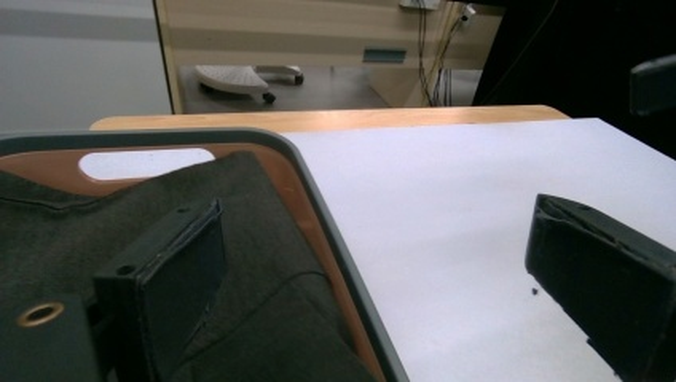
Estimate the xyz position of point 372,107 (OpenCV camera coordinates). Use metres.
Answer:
(0.194, -0.484, 1.997)

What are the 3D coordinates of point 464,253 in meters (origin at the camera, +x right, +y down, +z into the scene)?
(0.113, 0.056, 0.309)

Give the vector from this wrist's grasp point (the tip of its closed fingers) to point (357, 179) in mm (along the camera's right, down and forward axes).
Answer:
(11, -21, 261)

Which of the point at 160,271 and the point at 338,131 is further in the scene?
the point at 338,131

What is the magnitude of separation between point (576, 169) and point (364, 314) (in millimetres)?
450

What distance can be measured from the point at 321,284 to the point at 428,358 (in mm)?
119

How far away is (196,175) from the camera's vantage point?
0.22 metres

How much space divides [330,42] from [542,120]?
1.03m

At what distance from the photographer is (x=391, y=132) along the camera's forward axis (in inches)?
18.54

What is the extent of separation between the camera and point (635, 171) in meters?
0.48

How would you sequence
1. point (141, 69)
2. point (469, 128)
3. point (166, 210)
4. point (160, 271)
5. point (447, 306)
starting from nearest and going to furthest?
point (160, 271), point (166, 210), point (447, 306), point (469, 128), point (141, 69)

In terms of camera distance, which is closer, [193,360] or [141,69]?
[193,360]

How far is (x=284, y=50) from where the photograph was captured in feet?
4.60

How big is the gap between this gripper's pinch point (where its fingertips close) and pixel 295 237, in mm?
76

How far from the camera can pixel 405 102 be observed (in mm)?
1891

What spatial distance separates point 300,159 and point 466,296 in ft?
0.55

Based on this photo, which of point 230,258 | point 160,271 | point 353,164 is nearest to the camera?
point 160,271

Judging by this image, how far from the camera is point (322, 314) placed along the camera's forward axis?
13.6 cm

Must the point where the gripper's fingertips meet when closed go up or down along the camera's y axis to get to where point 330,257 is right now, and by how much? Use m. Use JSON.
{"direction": "down", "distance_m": 0.027}

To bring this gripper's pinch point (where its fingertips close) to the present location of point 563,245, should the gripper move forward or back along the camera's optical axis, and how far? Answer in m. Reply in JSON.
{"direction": "back", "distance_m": 0.035}

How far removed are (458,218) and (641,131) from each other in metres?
1.28

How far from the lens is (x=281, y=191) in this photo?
25.1 centimetres

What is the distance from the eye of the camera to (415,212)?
1.130 ft

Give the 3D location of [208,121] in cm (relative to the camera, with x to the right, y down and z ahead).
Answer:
(-17.5, -9.3, 46.4)

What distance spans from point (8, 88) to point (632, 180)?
163.8cm

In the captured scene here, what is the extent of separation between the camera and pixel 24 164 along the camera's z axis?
208mm
